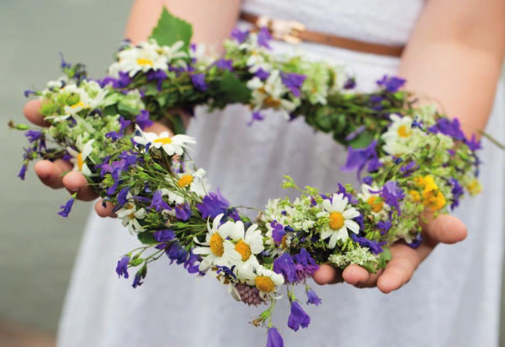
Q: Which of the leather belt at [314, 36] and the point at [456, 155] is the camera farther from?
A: The leather belt at [314, 36]
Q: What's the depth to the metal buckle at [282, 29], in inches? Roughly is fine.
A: About 38 inches
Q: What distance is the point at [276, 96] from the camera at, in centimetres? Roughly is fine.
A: About 86 centimetres
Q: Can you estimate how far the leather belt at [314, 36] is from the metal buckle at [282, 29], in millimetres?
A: About 39 millimetres
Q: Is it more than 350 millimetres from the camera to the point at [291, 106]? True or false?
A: True
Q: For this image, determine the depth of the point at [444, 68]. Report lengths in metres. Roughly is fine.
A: About 0.91 metres
